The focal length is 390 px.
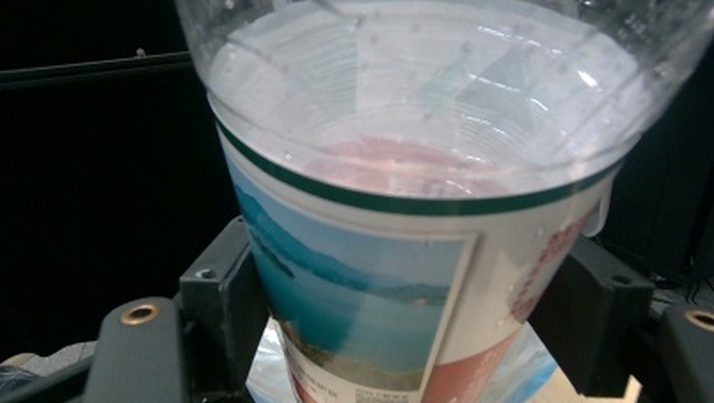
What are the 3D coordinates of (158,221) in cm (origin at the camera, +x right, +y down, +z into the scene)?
(-57.8, 5.7, 112.1)

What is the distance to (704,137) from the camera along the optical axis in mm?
1191

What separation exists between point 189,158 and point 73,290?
550 millimetres

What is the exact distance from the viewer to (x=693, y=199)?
4.130 feet

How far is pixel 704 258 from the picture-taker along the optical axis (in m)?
1.355

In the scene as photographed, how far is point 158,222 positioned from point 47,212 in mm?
274

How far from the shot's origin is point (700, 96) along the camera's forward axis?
1.163 m

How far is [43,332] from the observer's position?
1174 mm

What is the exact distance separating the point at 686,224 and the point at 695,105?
39.6cm

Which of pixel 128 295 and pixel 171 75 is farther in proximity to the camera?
pixel 128 295

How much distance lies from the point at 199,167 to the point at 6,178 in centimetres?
46.1

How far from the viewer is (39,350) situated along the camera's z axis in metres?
1.192

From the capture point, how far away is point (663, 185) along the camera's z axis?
1293 millimetres

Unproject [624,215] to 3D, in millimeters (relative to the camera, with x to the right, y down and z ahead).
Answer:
(971, 52, 1394)

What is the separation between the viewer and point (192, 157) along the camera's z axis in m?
1.065

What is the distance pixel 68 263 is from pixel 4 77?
0.525m

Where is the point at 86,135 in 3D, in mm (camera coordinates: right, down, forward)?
(-683, -166, 967)

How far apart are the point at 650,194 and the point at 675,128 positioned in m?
0.230

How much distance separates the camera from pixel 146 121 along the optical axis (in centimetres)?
99.1

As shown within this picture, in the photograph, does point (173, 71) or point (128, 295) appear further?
point (128, 295)

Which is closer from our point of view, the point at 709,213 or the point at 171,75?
the point at 171,75
